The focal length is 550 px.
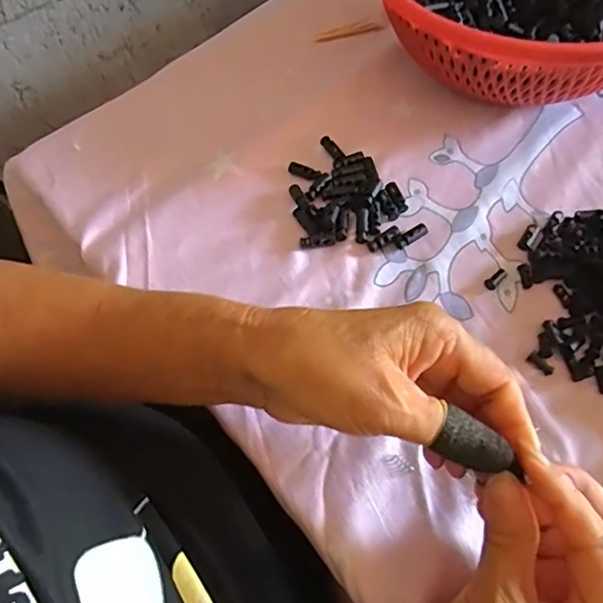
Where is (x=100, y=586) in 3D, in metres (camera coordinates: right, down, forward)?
(-0.077, 0.110, 0.213)

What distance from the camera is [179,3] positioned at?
2.418 feet

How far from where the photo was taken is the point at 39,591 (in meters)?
0.18

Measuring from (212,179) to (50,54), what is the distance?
0.41m

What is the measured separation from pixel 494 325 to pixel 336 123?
0.20m

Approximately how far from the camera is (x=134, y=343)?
267 millimetres

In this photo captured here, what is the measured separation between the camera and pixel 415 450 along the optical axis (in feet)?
1.05

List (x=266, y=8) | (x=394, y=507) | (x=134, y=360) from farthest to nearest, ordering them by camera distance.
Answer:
(x=266, y=8) > (x=394, y=507) > (x=134, y=360)

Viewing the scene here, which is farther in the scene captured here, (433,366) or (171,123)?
(171,123)

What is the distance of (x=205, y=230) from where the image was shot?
402 mm

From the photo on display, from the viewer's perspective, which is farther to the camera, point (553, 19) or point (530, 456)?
point (553, 19)

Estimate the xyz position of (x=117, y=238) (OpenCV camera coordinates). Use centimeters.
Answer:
(-13.3, -4.5, 40.0)

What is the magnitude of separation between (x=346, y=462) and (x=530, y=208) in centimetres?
22.6

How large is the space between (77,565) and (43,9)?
64.6cm

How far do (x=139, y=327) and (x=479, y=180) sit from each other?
27.8 cm

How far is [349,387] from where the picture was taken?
231 millimetres

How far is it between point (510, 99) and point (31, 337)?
0.36 meters

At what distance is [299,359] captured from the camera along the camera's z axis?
0.776 feet

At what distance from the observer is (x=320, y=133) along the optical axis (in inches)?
17.24

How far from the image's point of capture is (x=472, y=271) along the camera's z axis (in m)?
0.38

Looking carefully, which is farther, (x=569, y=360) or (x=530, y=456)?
(x=569, y=360)

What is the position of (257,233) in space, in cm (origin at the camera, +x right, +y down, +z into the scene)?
(-3.2, -4.9, 40.2)

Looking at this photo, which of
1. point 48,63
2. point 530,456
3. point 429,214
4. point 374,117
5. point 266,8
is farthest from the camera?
point 48,63
